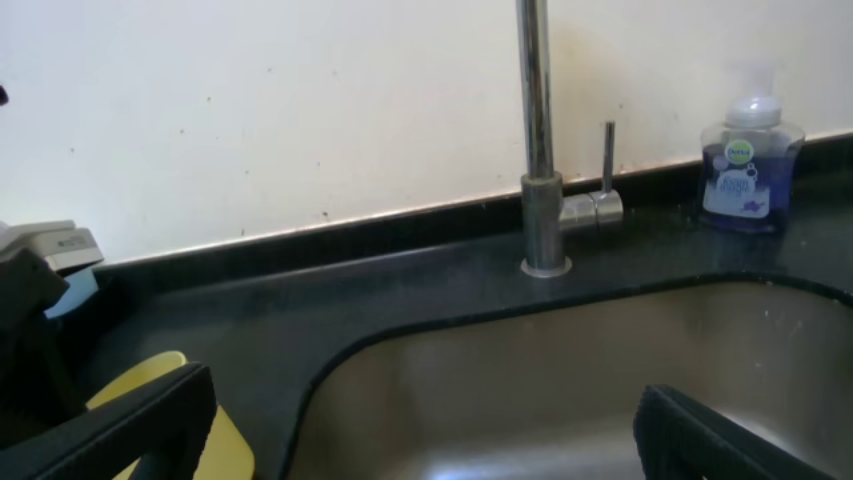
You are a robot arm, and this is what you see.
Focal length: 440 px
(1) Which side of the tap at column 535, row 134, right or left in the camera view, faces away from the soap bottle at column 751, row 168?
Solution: left
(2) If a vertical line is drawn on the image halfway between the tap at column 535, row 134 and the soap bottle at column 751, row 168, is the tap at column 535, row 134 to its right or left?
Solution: left
